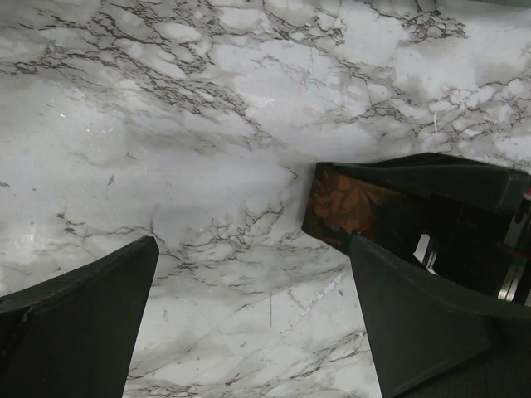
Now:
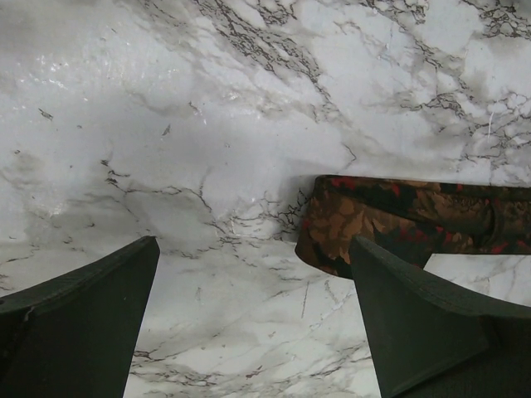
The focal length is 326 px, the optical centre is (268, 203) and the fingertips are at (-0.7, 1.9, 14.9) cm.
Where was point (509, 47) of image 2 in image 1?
[440, 48]
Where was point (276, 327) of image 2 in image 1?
[247, 337]
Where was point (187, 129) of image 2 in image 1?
[130, 176]
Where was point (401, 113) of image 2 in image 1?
[337, 127]
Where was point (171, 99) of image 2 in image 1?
[110, 153]
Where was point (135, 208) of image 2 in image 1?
[94, 250]
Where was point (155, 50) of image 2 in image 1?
[88, 116]
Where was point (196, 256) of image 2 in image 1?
[157, 283]
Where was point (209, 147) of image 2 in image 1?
[152, 188]
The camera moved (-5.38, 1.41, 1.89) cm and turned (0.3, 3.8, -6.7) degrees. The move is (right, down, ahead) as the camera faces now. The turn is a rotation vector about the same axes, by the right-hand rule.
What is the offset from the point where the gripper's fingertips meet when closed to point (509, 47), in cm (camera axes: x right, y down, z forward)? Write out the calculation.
Match in image 1: (440, 48)
Lens distortion: small
Corrected for the turn = (440, 48) rotated by (-0.3, -3.8, 6.7) degrees = (429, 74)
Parallax in x = 429 - 509 = -80 px
Pixels from centre = 429 - 268 = 161 px
Depth = (focal length * move right - pixels from centre * move ahead) / parallax = (326 * (-5.38) - 161 * 1.89) / (-80) = (-1753.88 - 304.29) / (-80) = -2058.17 / (-80) = 25.7 cm
Right of the camera ~ 19.3 cm
Down from the camera ~ -12.4 cm
Offset = (right, down, depth) - fingertips = (19.3, -12.4, 25.7) - (-0.7, 1.9, 14.9) = (20.0, -14.3, 10.8) cm
If I closed now, would that point be between the fingertips? no
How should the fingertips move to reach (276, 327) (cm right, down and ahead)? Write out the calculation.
Match in image 1: (247, 337)
Lens distortion: small
Corrected for the turn = (247, 337) rotated by (-0.3, -3.8, 6.7) degrees = (209, 335)
Parallax in x = 209 - 276 = -67 px
Pixels from centre = 209 - 268 = -59 px
Depth = (focal length * move right - pixels from centre * move ahead) / parallax = (326 * (-5.38) - (-59) * 1.89) / (-67) = (-1753.88 - (-111.51)) / (-67) = -1642.37 / (-67) = 24.5 cm
Right of the camera = (x - centre x) * depth / focal length = (276 - 268) * 24.5 / 326 = 0.6 cm
Down from the camera = (y - centre y) * depth / focal length = (327 - 203) * 24.5 / 326 = 9.3 cm
Offset = (right, down, depth) - fingertips = (0.6, 9.3, 24.5) - (-0.7, 1.9, 14.9) = (1.3, 7.4, 9.6) cm
If I closed now, would that point be between the fingertips? no
